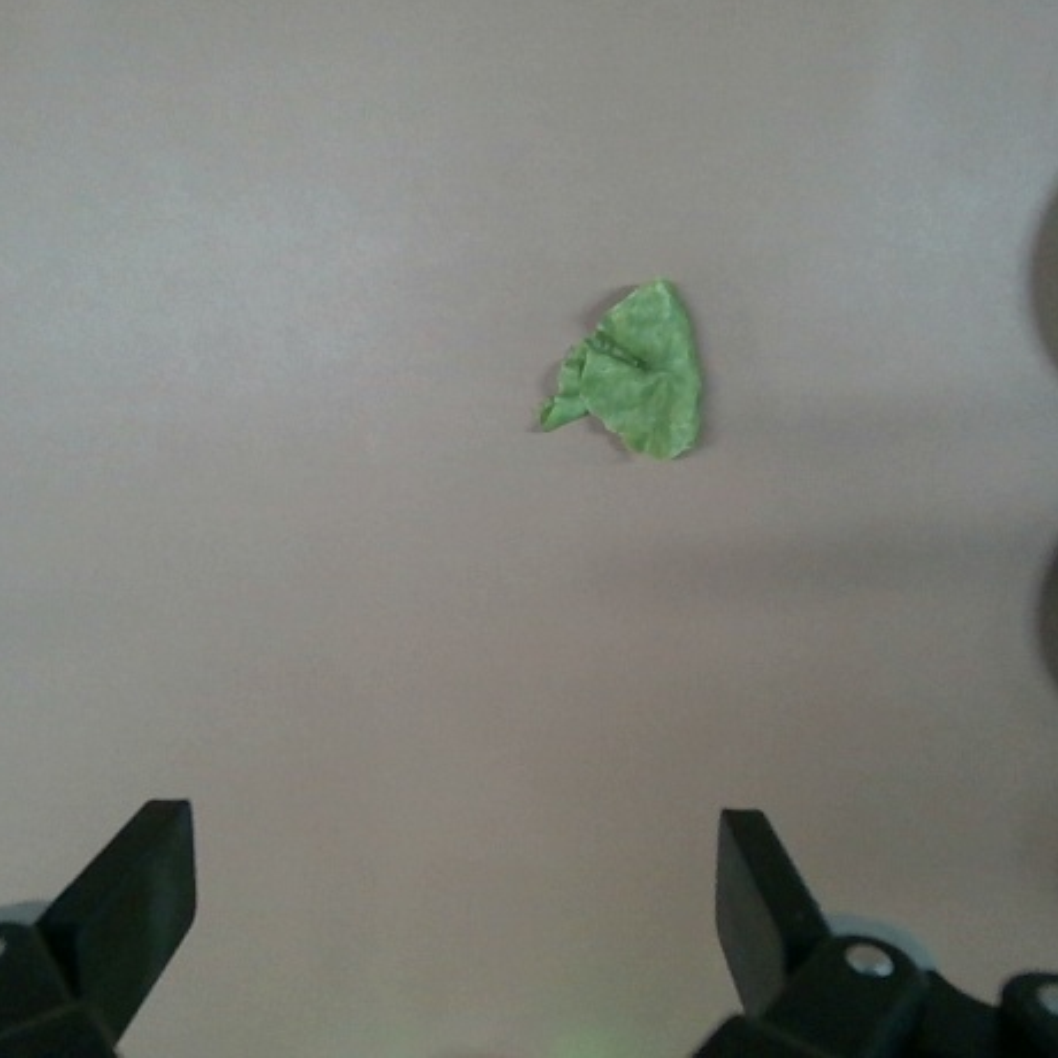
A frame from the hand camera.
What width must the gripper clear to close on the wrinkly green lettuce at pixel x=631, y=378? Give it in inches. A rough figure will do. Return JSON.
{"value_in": 3}

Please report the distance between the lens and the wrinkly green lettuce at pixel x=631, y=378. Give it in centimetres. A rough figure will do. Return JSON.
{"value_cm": 57}

